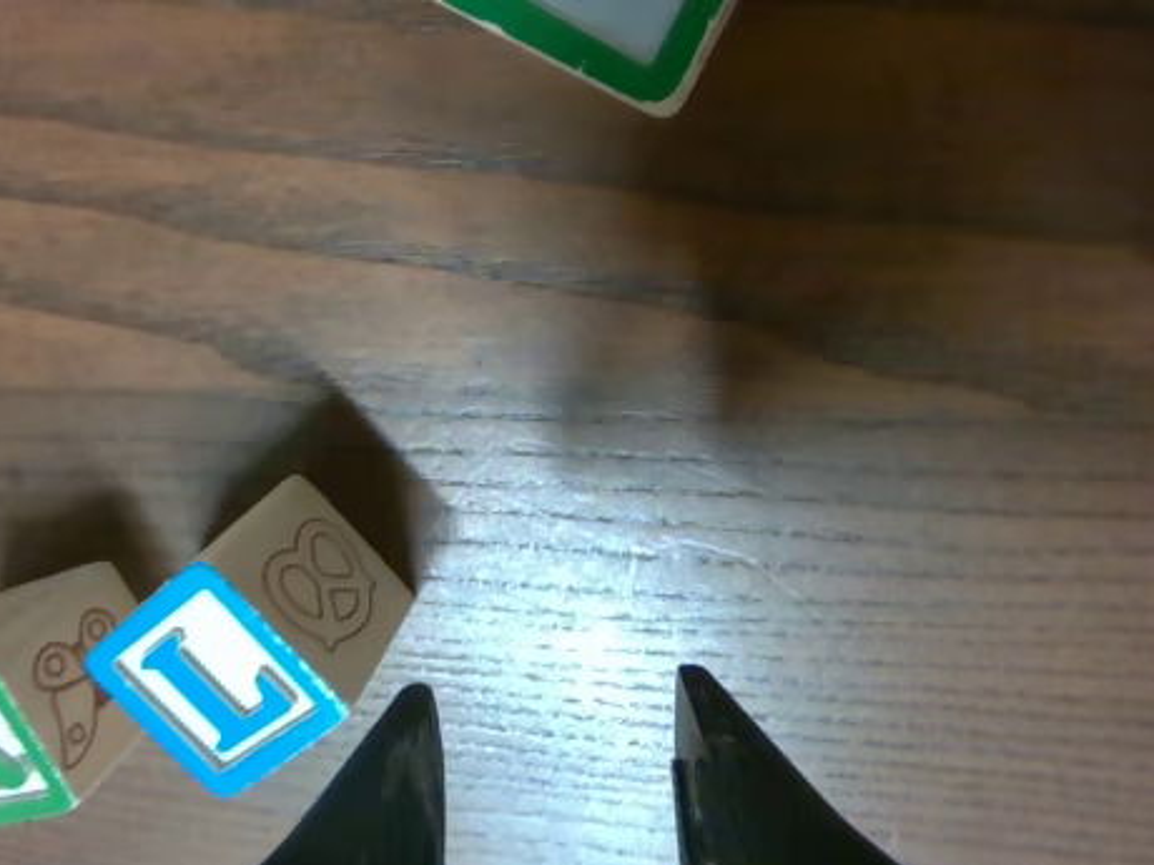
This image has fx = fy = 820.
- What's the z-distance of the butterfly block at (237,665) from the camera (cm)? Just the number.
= 11.2
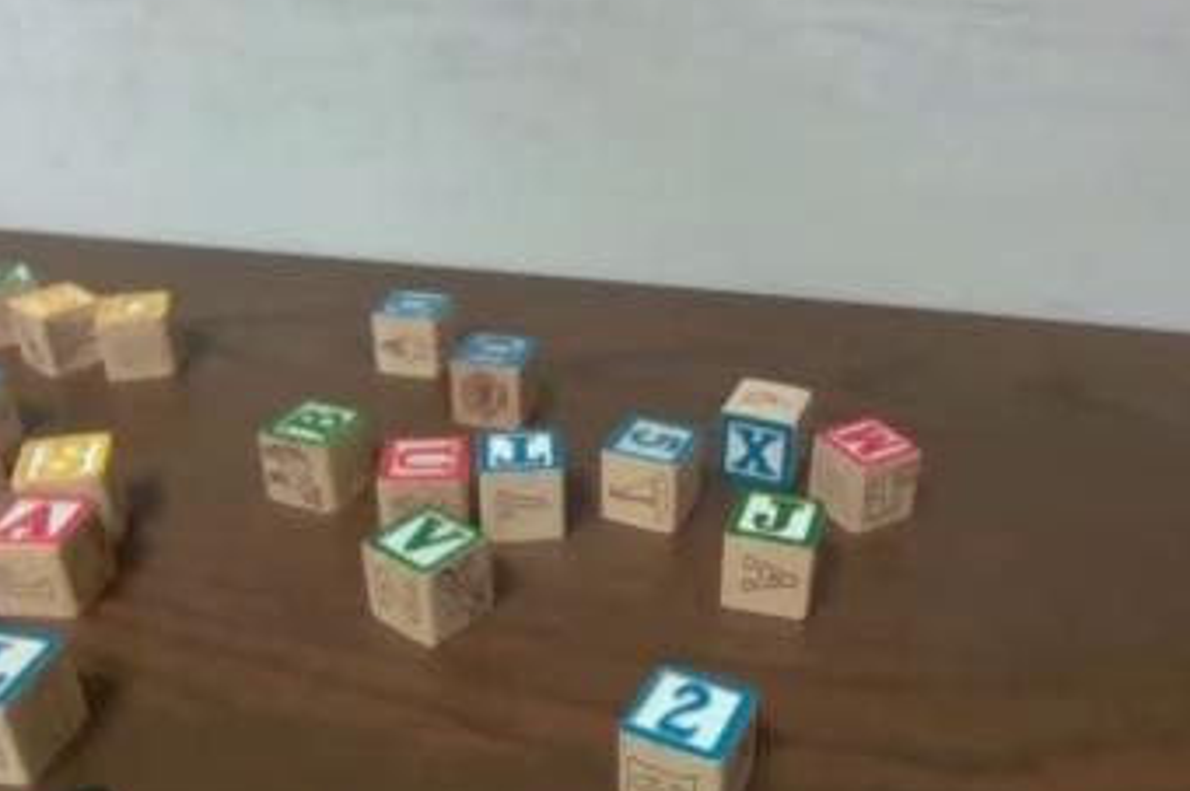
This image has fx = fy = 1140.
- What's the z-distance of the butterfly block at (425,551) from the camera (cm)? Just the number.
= 36.1
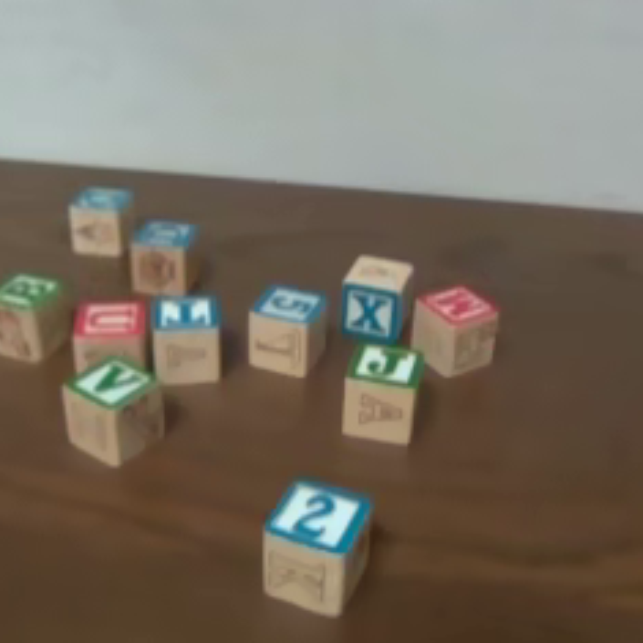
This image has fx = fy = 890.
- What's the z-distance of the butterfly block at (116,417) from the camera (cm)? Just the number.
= 35.6
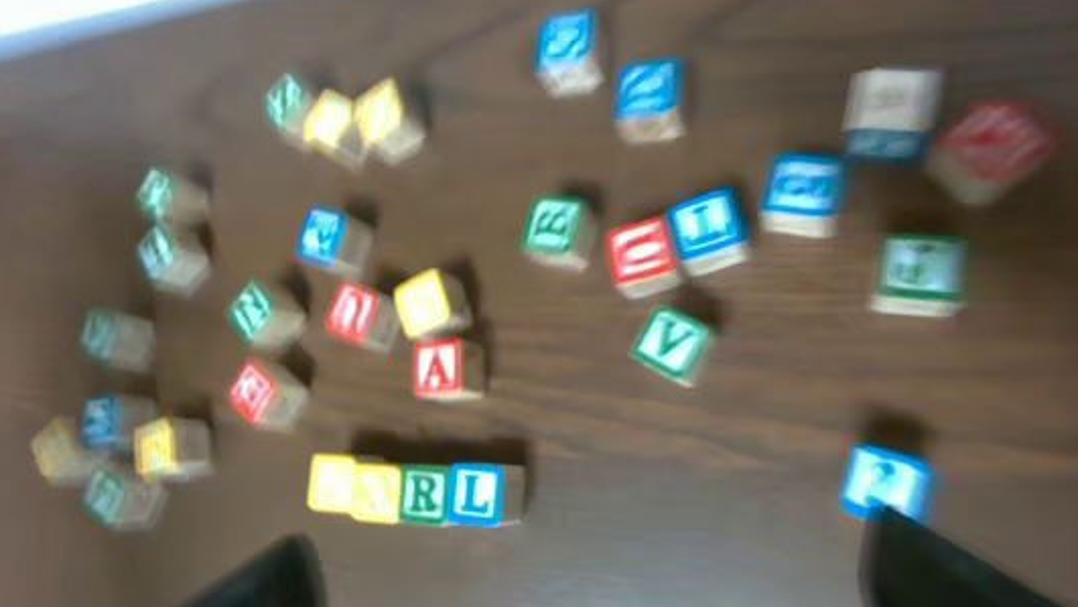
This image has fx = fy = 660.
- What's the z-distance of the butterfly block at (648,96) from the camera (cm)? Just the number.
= 34.8
